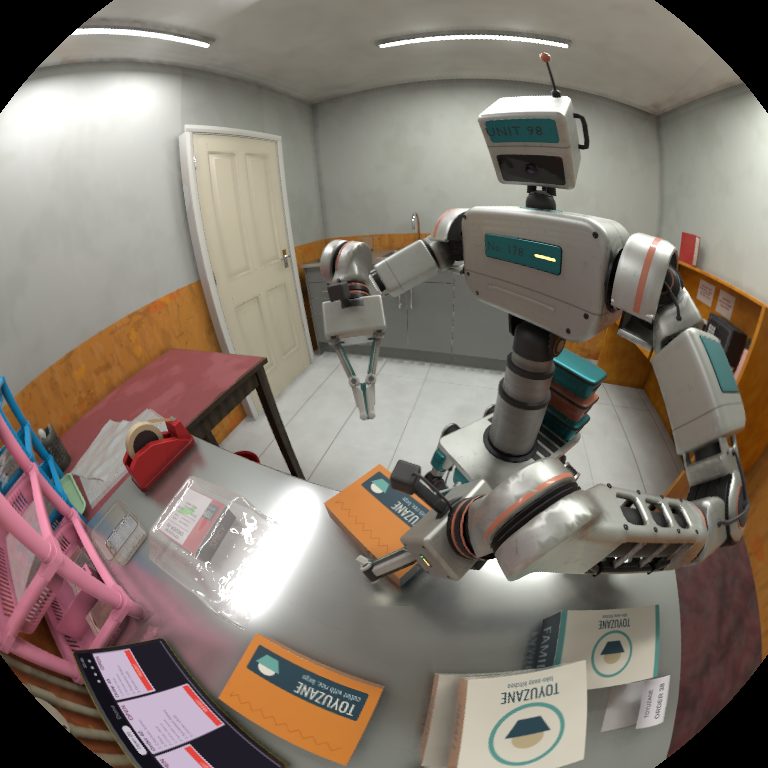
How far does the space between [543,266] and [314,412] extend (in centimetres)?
177.7

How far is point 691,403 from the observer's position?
0.718 ft

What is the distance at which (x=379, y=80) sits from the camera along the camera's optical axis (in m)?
1.41

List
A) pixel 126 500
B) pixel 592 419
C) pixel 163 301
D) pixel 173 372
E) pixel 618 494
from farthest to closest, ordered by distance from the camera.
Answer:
pixel 592 419 > pixel 163 301 > pixel 173 372 > pixel 126 500 > pixel 618 494

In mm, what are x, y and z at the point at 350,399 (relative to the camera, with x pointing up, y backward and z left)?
(-115, -2085, 248)

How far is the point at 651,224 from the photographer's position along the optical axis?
4.618 feet

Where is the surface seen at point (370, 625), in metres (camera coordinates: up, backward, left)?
(-0.332, -0.290, 0.019)

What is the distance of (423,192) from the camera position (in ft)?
6.81

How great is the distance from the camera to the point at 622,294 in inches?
12.34

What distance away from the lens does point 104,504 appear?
417 millimetres

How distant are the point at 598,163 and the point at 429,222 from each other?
5.530 ft

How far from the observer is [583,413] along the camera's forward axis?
75.0cm

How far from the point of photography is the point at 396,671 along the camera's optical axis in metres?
0.23

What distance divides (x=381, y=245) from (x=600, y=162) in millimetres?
2227

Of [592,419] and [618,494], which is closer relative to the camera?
[618,494]

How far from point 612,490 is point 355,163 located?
2901 mm

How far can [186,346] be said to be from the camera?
4.581 feet

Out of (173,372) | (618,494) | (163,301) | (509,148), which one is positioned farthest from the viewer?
(163,301)

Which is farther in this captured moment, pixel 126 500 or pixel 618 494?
pixel 126 500

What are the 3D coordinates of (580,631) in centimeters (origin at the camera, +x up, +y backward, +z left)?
(-30.2, -18.8, -24.0)

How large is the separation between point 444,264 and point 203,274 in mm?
1428

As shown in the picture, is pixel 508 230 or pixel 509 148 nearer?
pixel 509 148

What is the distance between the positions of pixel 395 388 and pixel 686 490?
80.74 inches
